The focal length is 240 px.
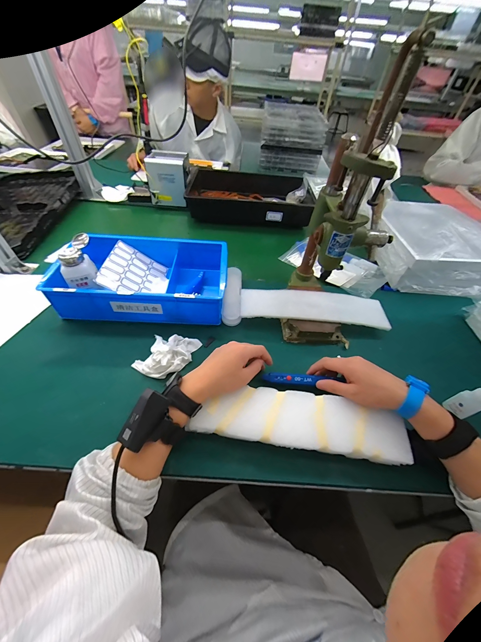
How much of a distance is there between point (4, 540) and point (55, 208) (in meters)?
0.787

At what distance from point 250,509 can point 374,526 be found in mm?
746

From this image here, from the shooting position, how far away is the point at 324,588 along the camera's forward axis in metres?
0.403

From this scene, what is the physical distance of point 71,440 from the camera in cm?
37.2

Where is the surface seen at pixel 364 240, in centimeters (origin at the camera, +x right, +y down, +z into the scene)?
(21.4, -13.8, 41.8)

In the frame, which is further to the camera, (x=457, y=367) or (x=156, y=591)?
(x=457, y=367)

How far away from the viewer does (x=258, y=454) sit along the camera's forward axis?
1.208 ft

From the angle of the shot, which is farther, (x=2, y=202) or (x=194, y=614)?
(x=2, y=202)

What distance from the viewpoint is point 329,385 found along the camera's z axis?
40.3 centimetres

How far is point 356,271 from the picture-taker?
0.660m

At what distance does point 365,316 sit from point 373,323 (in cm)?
2.3

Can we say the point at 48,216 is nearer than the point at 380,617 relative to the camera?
No

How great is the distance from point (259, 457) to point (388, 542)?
3.144ft

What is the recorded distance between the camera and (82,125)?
1.303 metres

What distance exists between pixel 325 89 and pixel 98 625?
9.834ft

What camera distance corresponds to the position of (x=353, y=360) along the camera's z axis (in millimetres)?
395

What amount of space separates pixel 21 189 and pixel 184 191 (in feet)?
1.815

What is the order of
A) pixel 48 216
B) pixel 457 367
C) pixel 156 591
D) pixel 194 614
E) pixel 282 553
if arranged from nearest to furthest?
1. pixel 156 591
2. pixel 194 614
3. pixel 282 553
4. pixel 457 367
5. pixel 48 216

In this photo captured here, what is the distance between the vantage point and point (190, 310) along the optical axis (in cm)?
49.6

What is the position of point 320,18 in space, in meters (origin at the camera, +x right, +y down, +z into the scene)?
(0.491, -1.861, 1.494)

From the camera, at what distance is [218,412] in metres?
0.376

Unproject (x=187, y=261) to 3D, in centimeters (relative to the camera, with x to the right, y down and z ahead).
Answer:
(-13.1, -14.6, 59.8)

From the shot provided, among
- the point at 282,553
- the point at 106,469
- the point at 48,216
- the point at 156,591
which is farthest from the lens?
the point at 48,216
